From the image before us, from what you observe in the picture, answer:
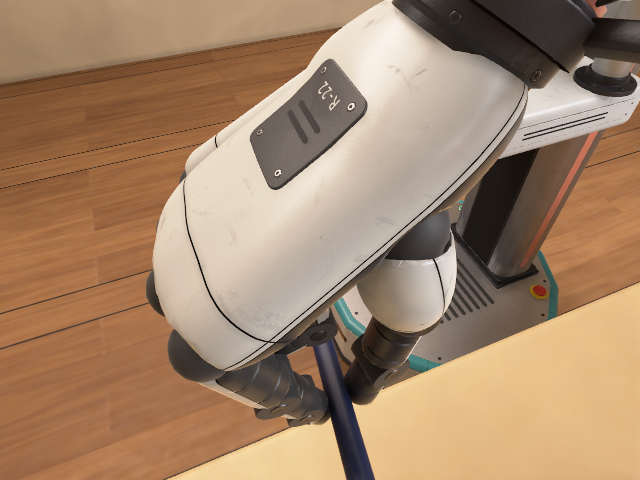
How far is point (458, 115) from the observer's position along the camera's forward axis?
121 millimetres

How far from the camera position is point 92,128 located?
2.147 m

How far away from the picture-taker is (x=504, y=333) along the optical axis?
105.8 cm

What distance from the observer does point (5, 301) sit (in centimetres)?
143.9

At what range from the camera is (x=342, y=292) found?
5.55 inches

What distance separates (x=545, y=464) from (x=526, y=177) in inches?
26.96

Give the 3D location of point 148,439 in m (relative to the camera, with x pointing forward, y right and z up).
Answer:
(1.139, -0.451, -0.525)

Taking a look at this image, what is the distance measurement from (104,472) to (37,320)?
1.889 ft

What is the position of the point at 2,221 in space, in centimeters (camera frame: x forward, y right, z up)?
(169.8, -124.5, 7.3)

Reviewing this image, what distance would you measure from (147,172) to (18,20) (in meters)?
1.264

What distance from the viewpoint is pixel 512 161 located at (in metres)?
0.978

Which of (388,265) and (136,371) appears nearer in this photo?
(388,265)

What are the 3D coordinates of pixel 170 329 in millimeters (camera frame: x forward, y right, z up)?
(1365, -471, -282)

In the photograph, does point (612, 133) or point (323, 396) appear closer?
point (323, 396)

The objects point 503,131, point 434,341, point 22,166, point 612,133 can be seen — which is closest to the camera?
point 503,131

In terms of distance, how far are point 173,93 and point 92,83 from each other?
50.1cm

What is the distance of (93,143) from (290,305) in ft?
7.392

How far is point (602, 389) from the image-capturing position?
0.465 metres

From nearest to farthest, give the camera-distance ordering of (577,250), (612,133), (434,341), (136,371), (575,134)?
(575,134)
(434,341)
(136,371)
(577,250)
(612,133)

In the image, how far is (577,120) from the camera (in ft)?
2.185

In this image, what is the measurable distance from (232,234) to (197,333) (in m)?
0.033

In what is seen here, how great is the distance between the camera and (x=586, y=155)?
2.901 ft

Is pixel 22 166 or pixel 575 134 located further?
pixel 22 166
